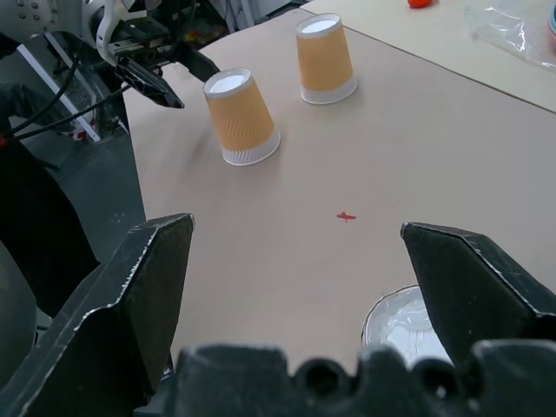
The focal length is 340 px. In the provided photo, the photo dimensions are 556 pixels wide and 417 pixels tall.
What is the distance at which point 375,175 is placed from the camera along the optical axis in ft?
1.07

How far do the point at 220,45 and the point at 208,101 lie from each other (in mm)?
407

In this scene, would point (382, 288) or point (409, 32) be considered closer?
point (382, 288)

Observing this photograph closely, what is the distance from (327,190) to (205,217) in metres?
0.12

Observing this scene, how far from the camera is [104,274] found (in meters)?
0.06

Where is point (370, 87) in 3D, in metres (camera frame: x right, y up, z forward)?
(0.123, 0.152, 0.440)

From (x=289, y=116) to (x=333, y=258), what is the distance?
9.05 inches

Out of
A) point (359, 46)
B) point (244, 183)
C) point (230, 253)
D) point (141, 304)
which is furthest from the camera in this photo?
point (359, 46)

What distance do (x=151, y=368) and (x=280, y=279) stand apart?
0.21 metres

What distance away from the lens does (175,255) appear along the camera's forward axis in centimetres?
8.5

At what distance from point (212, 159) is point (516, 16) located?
43.7 cm

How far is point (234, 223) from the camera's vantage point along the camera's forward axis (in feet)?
1.09

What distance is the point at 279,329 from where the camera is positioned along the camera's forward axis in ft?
0.80

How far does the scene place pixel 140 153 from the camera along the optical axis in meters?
0.48

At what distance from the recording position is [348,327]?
0.23m

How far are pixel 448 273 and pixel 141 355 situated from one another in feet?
0.22

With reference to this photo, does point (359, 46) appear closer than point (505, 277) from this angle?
No

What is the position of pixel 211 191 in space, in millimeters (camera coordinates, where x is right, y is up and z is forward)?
(-68, 16, 378)

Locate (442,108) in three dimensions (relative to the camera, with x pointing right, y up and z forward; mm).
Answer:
(182, 106, 371)

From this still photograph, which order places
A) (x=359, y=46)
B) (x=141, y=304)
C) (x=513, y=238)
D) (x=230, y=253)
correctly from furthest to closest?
(x=359, y=46), (x=230, y=253), (x=513, y=238), (x=141, y=304)

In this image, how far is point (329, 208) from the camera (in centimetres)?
31.3

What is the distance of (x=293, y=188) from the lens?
346 millimetres

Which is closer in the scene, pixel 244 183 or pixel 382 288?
pixel 382 288
